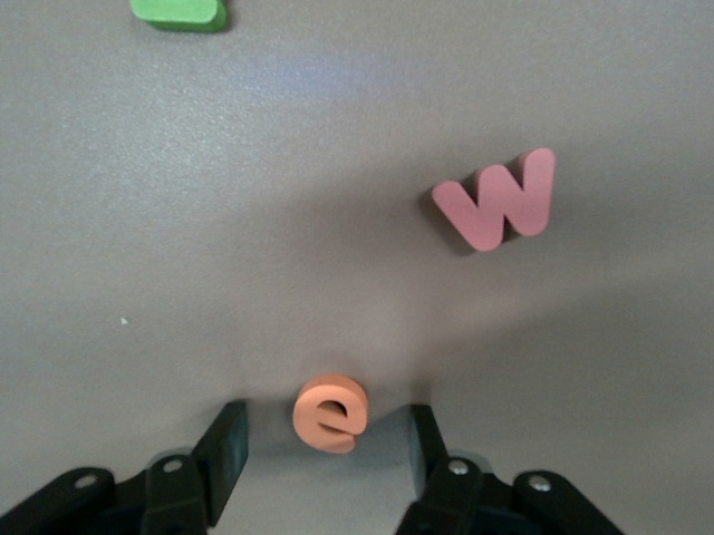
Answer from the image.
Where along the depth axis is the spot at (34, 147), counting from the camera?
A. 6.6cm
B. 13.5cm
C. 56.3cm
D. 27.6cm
B. 13.5cm
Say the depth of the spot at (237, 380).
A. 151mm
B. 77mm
A. 151mm
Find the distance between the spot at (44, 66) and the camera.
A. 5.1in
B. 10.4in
A. 5.1in
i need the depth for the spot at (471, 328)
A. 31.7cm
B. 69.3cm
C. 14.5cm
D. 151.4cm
C. 14.5cm
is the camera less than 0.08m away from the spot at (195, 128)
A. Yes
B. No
B. No
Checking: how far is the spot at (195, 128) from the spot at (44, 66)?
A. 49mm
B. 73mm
A. 49mm
